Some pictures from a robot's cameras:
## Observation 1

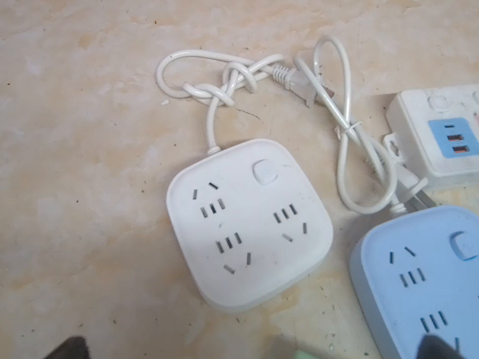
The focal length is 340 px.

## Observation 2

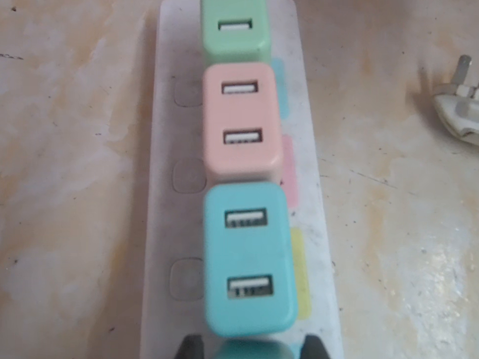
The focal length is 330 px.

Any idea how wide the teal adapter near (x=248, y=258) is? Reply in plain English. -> 2.4 cm wide.
